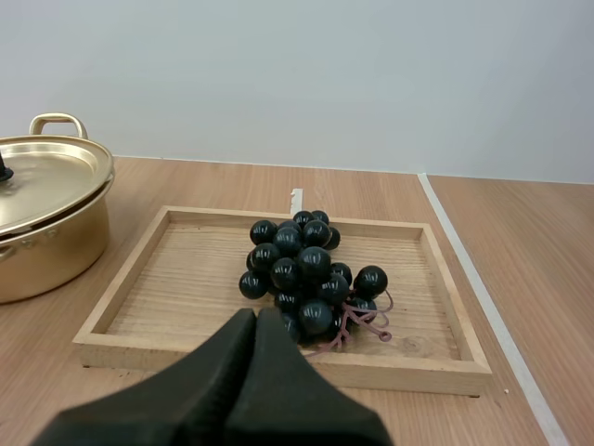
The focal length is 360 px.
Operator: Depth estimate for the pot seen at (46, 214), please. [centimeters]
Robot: It's 24.3cm away.
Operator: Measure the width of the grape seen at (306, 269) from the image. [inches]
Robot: About 0.8in, judging by the image.
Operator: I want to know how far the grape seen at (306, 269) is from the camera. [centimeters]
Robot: Maybe 22.6cm.
